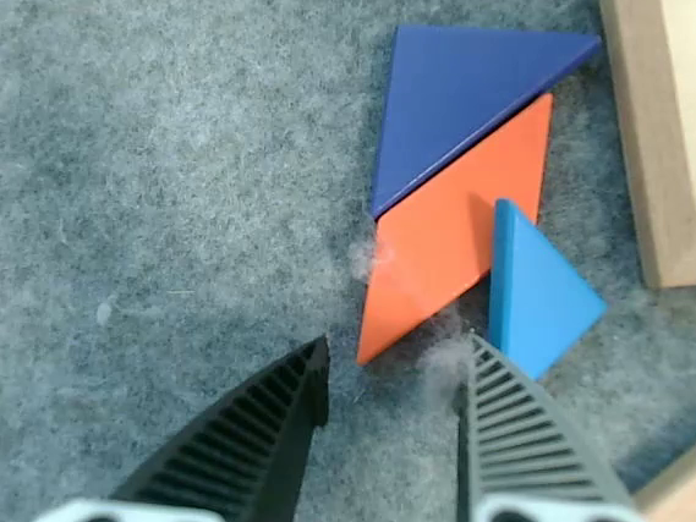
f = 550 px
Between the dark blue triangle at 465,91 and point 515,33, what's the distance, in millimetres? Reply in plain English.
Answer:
A string stretched from the dark blue triangle at 465,91 to point 515,33 would measure 17 millimetres.
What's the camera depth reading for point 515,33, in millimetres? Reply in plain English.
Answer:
Point 515,33 lies at roughly 128 millimetres from the camera.
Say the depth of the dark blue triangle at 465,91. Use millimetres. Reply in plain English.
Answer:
The dark blue triangle at 465,91 has a depth from the camera of 128 millimetres.
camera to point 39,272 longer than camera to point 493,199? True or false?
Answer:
True
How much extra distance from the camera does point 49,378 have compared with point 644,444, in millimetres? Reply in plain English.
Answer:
Compared with point 644,444, point 49,378 is farther from the lens by 26 millimetres.
